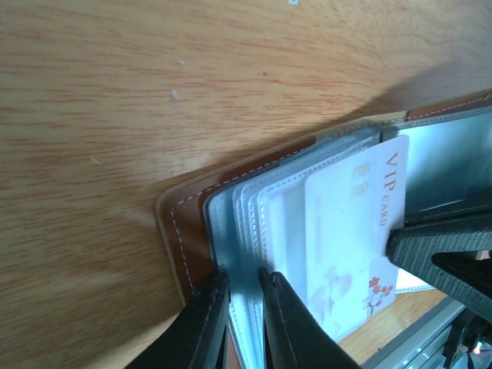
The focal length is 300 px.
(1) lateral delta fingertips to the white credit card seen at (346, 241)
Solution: right 4 centimetres
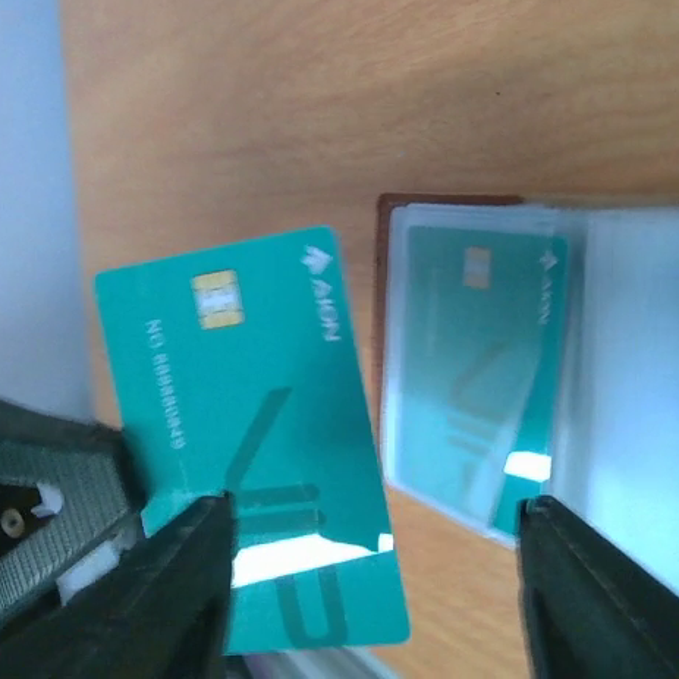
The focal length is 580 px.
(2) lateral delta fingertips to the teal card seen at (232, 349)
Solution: left 3 centimetres
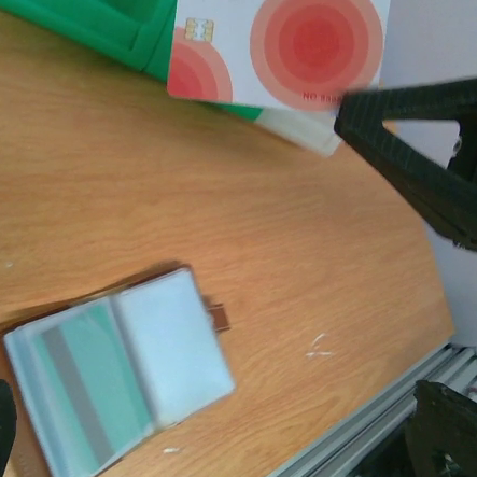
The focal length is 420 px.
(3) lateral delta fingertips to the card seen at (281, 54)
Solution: right 3 centimetres
